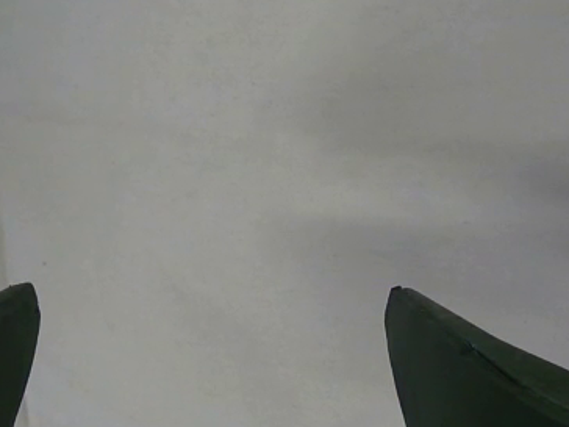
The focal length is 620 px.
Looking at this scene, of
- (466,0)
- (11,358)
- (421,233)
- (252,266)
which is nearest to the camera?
(11,358)

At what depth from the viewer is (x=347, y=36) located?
201 mm

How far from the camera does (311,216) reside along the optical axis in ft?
0.73

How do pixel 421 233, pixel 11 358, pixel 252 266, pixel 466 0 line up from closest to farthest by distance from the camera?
pixel 11 358, pixel 466 0, pixel 421 233, pixel 252 266

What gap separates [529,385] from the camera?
0.09m

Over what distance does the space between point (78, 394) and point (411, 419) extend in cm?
20.6

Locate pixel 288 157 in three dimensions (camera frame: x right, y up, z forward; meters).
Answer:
(0.001, 0.020, 0.219)

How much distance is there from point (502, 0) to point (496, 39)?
0.01 m

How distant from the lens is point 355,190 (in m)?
0.21

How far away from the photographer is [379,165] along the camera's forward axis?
208 mm

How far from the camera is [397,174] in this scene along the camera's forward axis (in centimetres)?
20.7

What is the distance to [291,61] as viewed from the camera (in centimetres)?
20.9

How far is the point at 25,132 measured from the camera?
25.6cm

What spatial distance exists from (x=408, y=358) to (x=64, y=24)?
18.5 cm

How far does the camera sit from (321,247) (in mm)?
224

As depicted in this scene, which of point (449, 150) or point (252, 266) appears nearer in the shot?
point (449, 150)

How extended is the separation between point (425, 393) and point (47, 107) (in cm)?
19.6

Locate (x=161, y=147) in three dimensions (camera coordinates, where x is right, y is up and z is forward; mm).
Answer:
(-48, 25, 235)

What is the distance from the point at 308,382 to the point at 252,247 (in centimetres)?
5.8

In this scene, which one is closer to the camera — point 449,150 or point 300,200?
point 449,150

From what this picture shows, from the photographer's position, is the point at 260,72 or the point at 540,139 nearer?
the point at 540,139

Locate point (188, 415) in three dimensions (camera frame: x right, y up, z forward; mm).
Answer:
(-43, -89, 267)

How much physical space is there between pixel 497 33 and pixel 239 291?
0.13m
